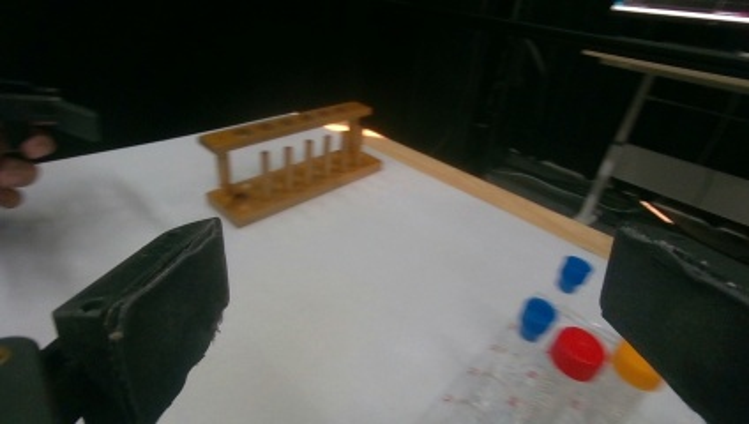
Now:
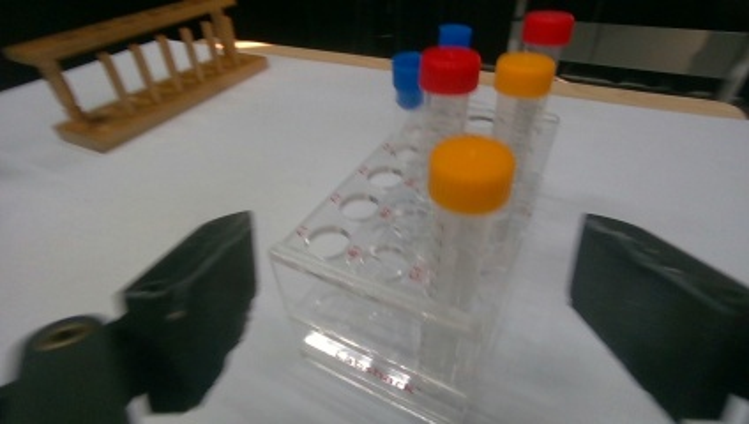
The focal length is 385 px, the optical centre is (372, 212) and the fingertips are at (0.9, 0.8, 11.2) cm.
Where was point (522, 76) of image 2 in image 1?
[639, 373]
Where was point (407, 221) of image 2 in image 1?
out of view
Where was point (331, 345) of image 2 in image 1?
out of view
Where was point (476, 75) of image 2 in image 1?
[599, 366]
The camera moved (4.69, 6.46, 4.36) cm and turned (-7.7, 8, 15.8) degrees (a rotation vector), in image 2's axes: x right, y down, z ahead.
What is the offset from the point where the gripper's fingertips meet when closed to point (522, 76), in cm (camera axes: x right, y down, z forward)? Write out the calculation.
In image 1: (639, 373)
Lens distortion: small
With the camera's turn undone = (639, 373) rotated by (7.7, -8, -15.8) degrees = (582, 243)
Disparity in y = 243 - 76 = 167 px
Pixels from centre = 243 - 212 = 31 px
Depth = (focal length · move down - pixels from centre · move ahead) / disparity = (385 · 6.46 - 31 · 4.36) / 167 = (2487.1 - 135.16) / 167 = 2351.94 / 167 = 14.1 cm
Right of the camera = (x - centre x) · depth / focal length = (522 - 372) · 14.1 / 385 = 5.5 cm
Down from the camera = (y - centre y) · depth / focal length = (76 - 212) · 14.1 / 385 = -5.0 cm
From the fingertips = (right, down, depth) - fingertips = (5.5, -5.0, 14.1) - (0.9, 0.8, 11.2) = (4.6, -5.8, 2.9) cm
Is that point where the fingertips would close? no
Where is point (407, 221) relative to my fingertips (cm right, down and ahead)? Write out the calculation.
In image 1: out of view, so can't triangulate
Depth by eye ≈ 15.7 cm
Right of the camera = (x - centre x) · depth / focal length = (407 - 372) · 15.7 / 385 = 1.4 cm
Down from the camera = (y - centre y) · depth / focal length = (221 - 212) · 15.7 / 385 = 0.4 cm
From the fingertips = (right, down, depth) - fingertips = (1.4, 0.4, 15.7) - (0.9, 0.8, 11.2) = (0.5, -0.4, 4.5) cm
Is that point where the fingertips would close? no
